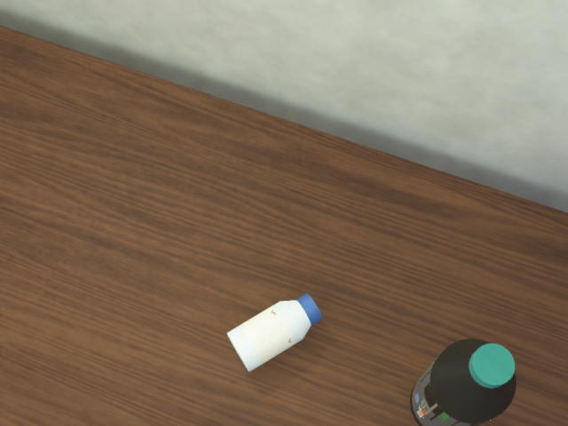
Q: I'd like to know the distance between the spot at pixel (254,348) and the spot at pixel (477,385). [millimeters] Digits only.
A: 234
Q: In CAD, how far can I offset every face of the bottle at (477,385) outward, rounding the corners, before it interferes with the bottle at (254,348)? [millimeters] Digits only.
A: 109
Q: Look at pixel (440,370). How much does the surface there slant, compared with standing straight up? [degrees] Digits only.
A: 25
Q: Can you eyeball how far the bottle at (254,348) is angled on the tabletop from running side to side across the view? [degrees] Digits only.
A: 31
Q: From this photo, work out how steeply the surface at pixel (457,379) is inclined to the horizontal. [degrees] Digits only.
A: 65
